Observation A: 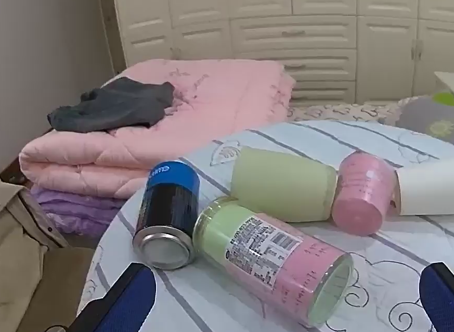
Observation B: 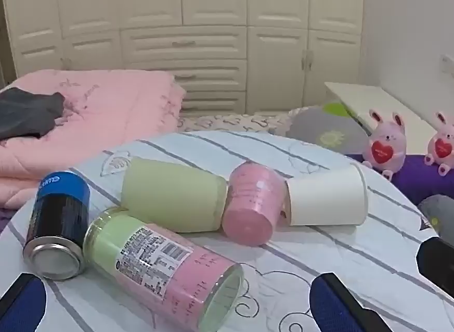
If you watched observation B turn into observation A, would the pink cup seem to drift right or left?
Right.

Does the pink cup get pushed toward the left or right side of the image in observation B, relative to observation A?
Left.

